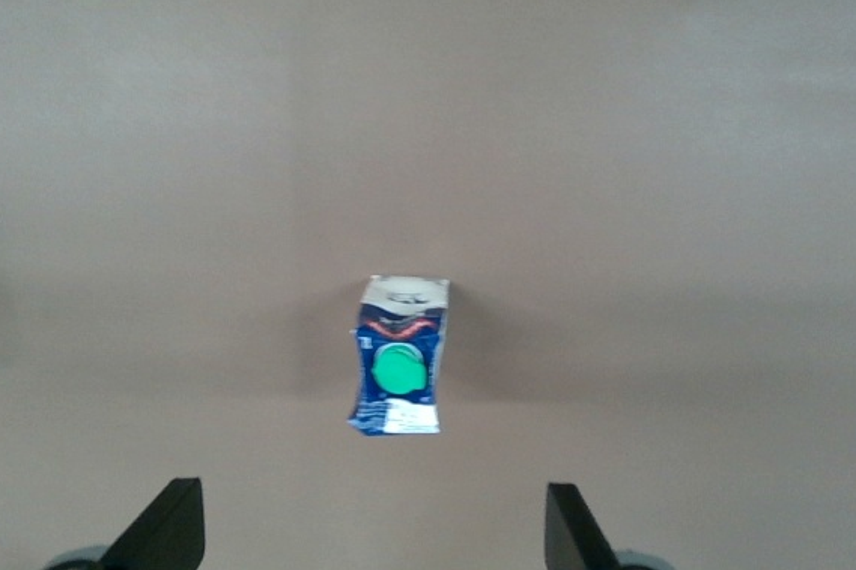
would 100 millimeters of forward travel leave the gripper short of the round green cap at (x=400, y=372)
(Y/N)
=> Y
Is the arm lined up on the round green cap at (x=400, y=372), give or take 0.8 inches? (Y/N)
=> N
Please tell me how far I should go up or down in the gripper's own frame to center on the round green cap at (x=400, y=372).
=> 31 millimeters down
